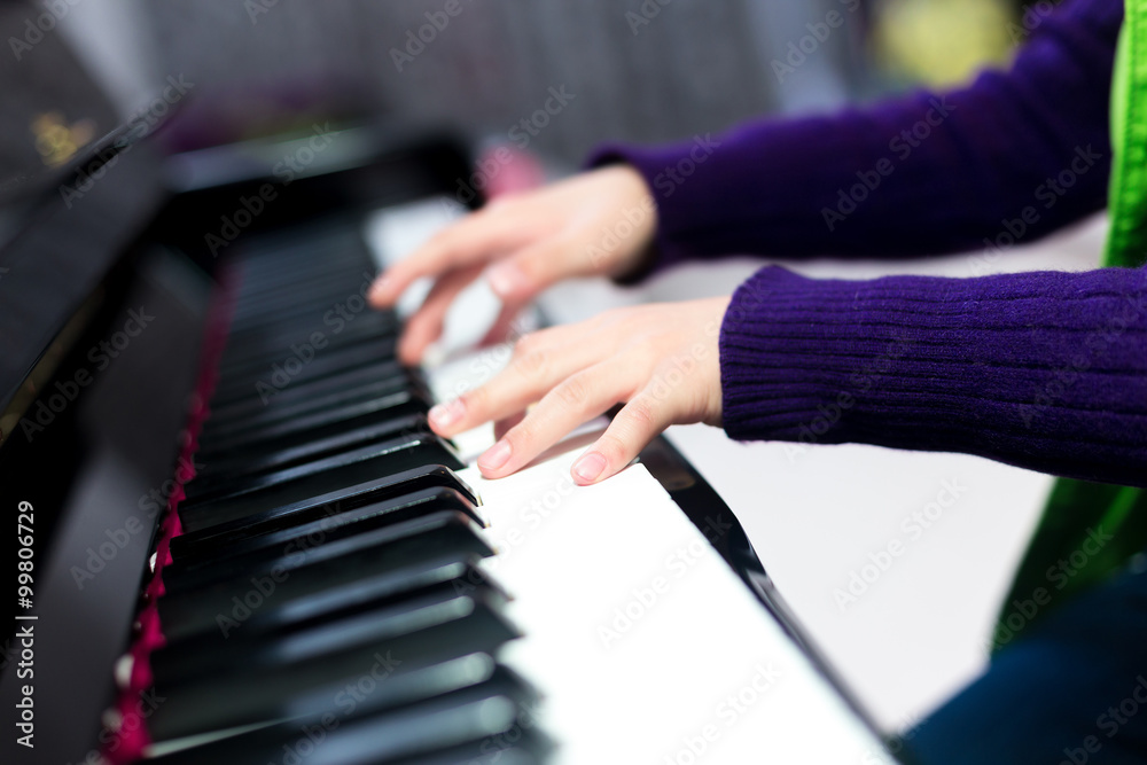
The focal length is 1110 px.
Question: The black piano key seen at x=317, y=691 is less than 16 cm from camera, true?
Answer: no

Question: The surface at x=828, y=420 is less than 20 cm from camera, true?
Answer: no

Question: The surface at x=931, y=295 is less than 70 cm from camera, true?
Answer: yes

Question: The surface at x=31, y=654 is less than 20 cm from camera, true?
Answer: no

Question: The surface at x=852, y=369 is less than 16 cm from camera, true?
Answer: no

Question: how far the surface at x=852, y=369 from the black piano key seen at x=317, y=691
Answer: 6.9 in

